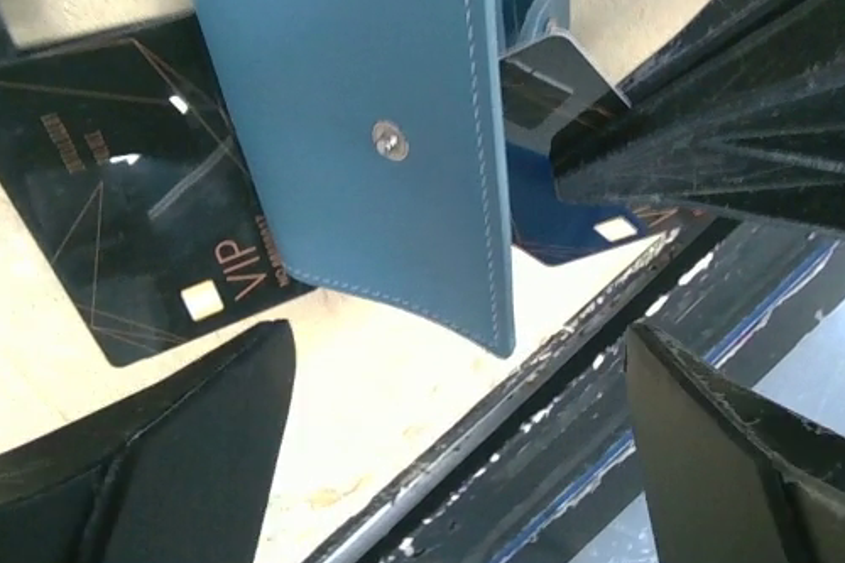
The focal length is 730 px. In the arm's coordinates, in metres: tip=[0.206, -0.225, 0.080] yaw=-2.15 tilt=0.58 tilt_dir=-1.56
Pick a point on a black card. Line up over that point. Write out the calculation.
Black card: pixel (132, 200)
Spot straight below the gripper: (429, 301)
Error right in the picture ≈ -0.052 m
Error up in the picture ≈ 0.009 m
Picture right, in the arm's axes = (cos(yaw), sin(yaw)) = (cos(-2.15), sin(-2.15)) = (-0.547, -0.837)
Picture up, in the arm's axes = (-sin(yaw), cos(yaw)) = (0.837, -0.547)
Move = error right * picture right + error up * picture up = -0.052 * (-0.547, -0.837) + 0.009 * (0.837, -0.547) = (0.036, 0.039) m
Goal = tip + move = (0.206, -0.225) + (0.036, 0.039) = (0.242, -0.186) m
Length of the move = sqrt(0.036^2 + 0.039^2) = 0.053 m
Lined up before the move (within 0.02 m)? 0.053 >= 0.02, so no
